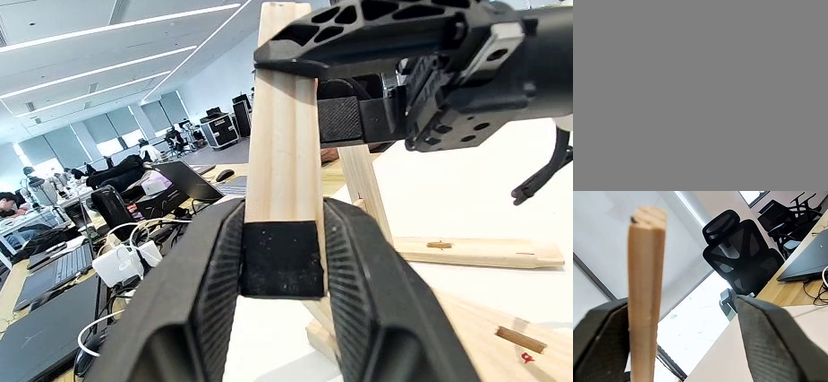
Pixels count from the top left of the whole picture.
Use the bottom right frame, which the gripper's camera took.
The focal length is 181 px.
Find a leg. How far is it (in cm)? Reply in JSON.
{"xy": [644, 314], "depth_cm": 6.6}
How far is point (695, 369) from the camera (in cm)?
61.4
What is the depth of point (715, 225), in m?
1.475
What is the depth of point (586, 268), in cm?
140.9
